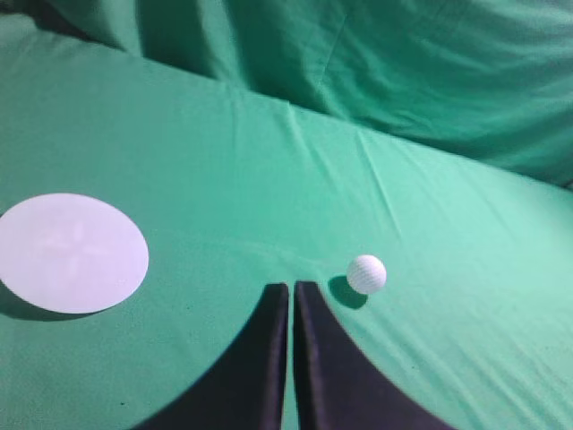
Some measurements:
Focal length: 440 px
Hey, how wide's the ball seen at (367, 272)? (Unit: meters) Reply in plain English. The ball seen at (367, 272) is roughly 0.039 m across.
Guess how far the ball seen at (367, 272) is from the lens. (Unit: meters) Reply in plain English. Looking through the camera, the ball seen at (367, 272) is about 0.435 m away.
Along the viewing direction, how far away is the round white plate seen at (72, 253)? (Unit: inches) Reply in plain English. In camera coordinates, the round white plate seen at (72, 253) has a depth of 14.0 in.
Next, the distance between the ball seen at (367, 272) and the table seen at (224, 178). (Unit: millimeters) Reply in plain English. Measured point to point, the ball seen at (367, 272) and the table seen at (224, 178) are 199 mm apart.
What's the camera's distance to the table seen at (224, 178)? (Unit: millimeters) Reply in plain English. The table seen at (224, 178) is at a depth of 516 mm.
